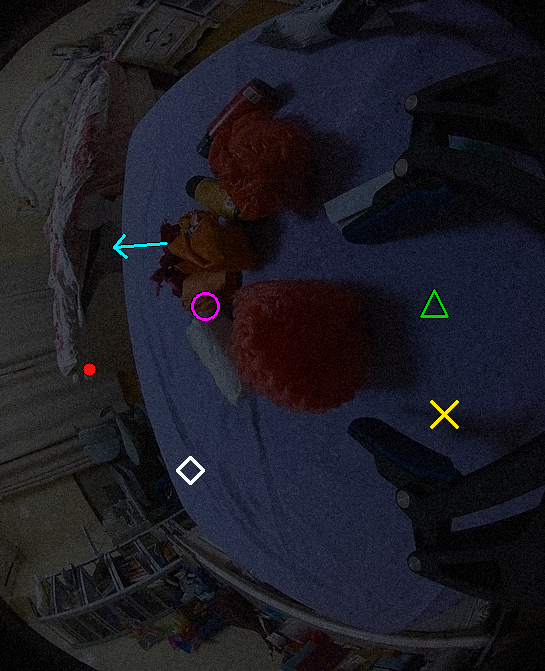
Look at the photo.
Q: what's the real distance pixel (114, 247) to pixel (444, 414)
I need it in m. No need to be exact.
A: Around 0.90 m.
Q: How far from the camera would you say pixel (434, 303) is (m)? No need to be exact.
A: 0.10 m.
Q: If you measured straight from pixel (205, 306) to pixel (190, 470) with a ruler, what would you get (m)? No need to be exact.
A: Best guess: 0.27 m.
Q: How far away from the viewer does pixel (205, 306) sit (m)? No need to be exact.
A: Approximately 0.17 m.
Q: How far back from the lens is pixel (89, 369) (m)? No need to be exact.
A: 1.48 m or so.
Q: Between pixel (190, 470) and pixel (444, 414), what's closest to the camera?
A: Pixel (444, 414) is closer.
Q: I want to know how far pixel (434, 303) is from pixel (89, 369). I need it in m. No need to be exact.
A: About 2.04 m apart.
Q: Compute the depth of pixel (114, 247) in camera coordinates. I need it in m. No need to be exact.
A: About 0.67 m from the camera.
